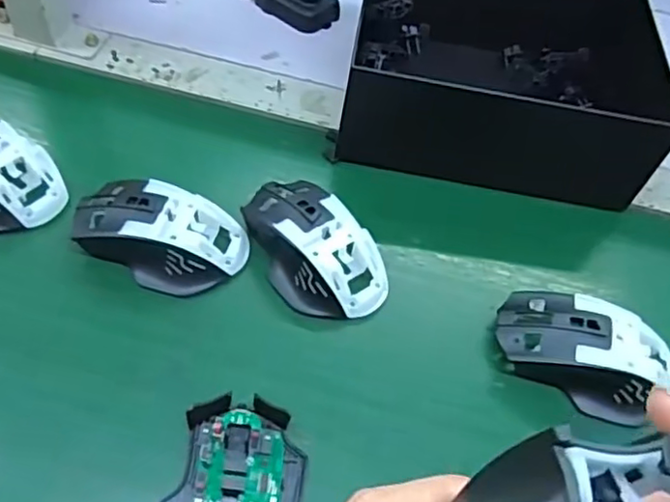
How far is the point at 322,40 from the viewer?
58.9cm

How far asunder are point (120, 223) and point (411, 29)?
0.335 meters

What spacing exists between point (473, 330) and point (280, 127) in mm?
226

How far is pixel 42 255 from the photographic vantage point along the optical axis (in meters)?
0.412

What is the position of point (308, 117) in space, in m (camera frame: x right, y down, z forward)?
(-0.022, -0.111, 0.524)

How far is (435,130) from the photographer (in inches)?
20.51

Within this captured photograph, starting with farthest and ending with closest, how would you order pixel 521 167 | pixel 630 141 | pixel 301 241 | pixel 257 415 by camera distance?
pixel 521 167
pixel 630 141
pixel 301 241
pixel 257 415

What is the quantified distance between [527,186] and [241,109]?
0.245 m

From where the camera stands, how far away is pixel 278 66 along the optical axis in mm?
557

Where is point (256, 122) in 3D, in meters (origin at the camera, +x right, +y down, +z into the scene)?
(-0.065, -0.106, 0.521)

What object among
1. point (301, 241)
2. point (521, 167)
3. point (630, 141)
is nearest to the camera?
point (301, 241)

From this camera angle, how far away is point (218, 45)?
0.565 metres

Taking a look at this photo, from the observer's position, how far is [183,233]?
40.2 centimetres

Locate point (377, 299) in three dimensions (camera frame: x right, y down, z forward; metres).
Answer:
(0.027, 0.032, 0.420)

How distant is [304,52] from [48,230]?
278 mm

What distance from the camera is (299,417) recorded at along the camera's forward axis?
1.207 ft

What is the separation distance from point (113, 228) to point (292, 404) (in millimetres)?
157

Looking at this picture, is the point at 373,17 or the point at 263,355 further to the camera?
the point at 373,17

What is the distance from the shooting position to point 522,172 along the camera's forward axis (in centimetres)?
53.3

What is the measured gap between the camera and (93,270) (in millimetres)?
410

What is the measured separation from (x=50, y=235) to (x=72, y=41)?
0.670ft

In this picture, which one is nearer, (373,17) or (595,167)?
(595,167)

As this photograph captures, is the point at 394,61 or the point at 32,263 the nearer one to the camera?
the point at 32,263
